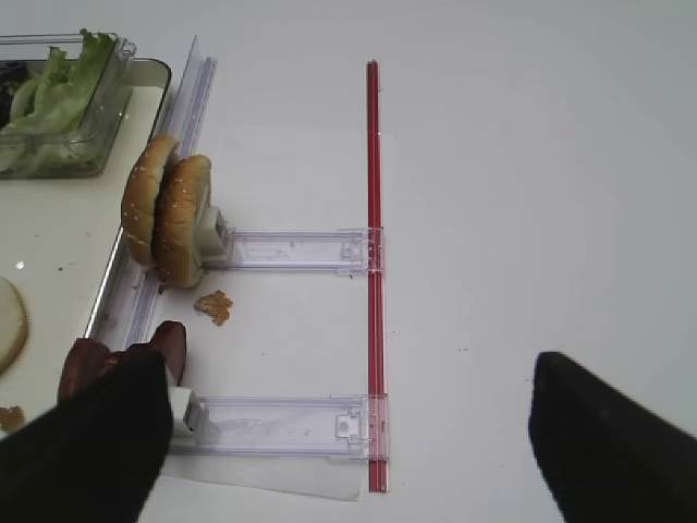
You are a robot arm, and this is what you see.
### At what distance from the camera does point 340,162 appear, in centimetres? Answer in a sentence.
Relative to the camera, point 340,162 sits at a depth of 45.7 centimetres.

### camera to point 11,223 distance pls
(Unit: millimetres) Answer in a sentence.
Relative to the camera, point 11,223 sits at a depth of 419 millimetres.

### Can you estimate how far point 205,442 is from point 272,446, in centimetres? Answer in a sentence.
The distance separating point 272,446 and point 205,442 is roughly 4.1 centimetres.

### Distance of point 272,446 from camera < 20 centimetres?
No.

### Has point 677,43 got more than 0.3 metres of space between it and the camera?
Yes.

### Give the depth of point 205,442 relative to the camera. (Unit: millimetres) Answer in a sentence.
Seen from the camera, point 205,442 lies at a depth of 323 millimetres.

